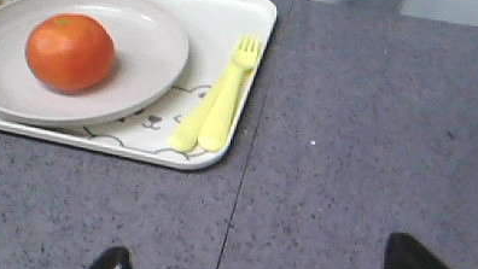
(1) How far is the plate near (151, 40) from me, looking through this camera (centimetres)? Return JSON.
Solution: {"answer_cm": 59.0}
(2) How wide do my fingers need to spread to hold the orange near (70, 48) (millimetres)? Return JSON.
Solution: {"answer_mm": 68}
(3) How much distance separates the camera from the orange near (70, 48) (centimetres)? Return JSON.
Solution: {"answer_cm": 48.6}
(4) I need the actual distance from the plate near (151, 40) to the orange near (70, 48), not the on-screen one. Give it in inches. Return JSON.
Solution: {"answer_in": 4.6}
